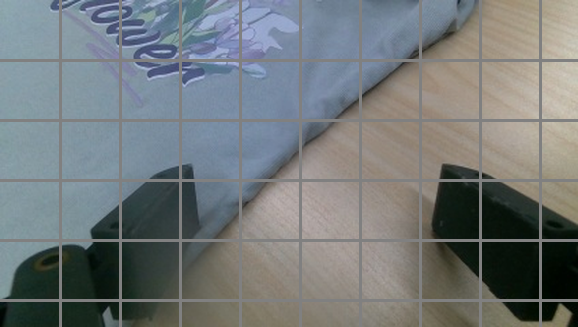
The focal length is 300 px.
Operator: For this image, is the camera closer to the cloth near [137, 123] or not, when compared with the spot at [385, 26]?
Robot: Yep
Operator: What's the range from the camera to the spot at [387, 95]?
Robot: Approx. 12.9 centimeters
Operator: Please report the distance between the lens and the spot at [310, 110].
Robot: Approx. 12.0 centimeters
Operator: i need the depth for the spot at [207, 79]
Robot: Approx. 13.4 centimeters
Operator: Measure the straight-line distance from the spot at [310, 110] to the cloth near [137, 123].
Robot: Approx. 7.2 centimeters
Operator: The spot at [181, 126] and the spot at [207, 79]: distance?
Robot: Approx. 2.6 centimeters
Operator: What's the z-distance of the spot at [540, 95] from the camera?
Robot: Approx. 12.8 centimeters
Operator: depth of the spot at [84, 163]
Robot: Approx. 11.5 centimeters
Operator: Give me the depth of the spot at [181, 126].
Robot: Approx. 12.2 centimeters
